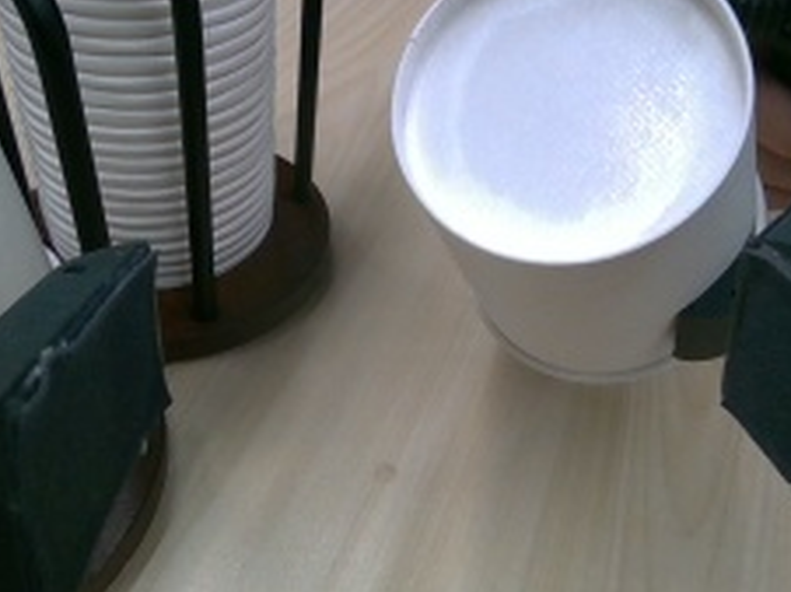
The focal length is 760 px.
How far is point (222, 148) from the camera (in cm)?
21.6
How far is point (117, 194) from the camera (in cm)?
21.1
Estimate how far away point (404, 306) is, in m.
0.257
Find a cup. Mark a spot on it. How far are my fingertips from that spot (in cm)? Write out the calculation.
Where the fingertips would meet: pixel (437, 285), depth ≈ 11.4 cm
Cup: pixel (575, 71), depth ≈ 12.0 cm
Ahead = object depth − fingertip depth = 12.0 − 11.4 = 0.6 cm
Right of the fingertips ≈ 2.2 cm
Down from the fingertips ≈ -3.3 cm
Total distance = √(ahead² + right² + down²) = √(0.6² + 2.2² + (-3.3)²) = 4.0 cm
